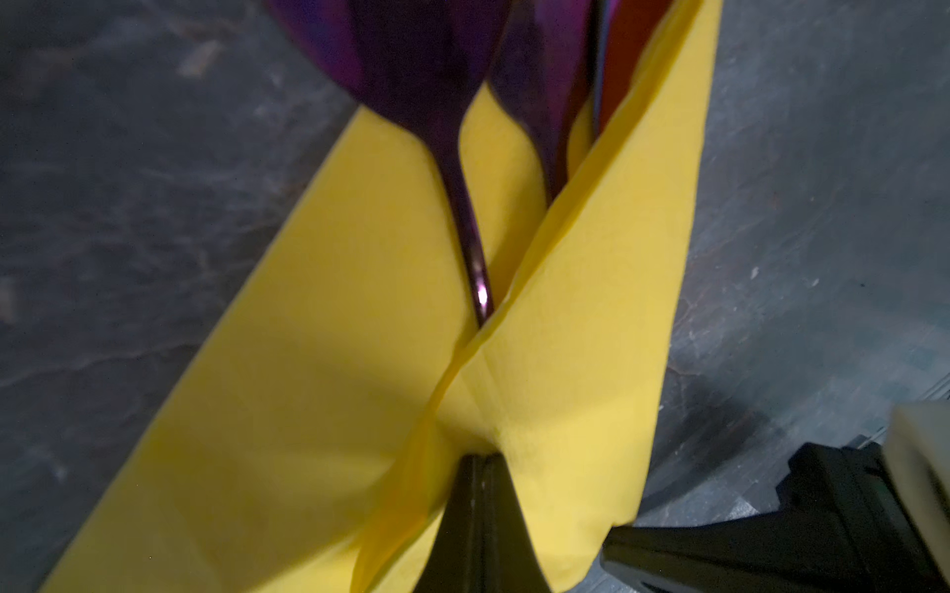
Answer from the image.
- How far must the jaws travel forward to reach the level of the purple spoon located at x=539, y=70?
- Looks like 1.2 centimeters.
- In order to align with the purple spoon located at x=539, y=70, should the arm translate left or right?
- Right.
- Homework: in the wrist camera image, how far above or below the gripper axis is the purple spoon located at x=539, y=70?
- About 9.4 centimeters up.
